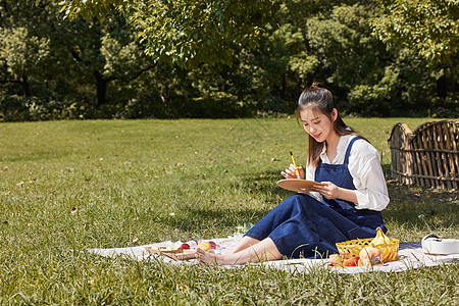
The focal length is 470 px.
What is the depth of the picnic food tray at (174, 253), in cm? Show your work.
Opposite edges: (146, 250), (196, 255)
True size ≈ 39.3 cm
Size in the image = √((196 - 146)² + (255 - 250)²) = 50 px
Depth = focal length · true size / size in the image = 470 · 39.3 / 50 = 369.4 cm
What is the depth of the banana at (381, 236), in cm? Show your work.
Opposite edges: (370, 241), (390, 241)
True size ≈ 14.5 cm
Size in the image = 390 - 370 = 20 px
Depth = focal length · true size / size in the image = 470 · 14.5 / 20 = 340.8 cm
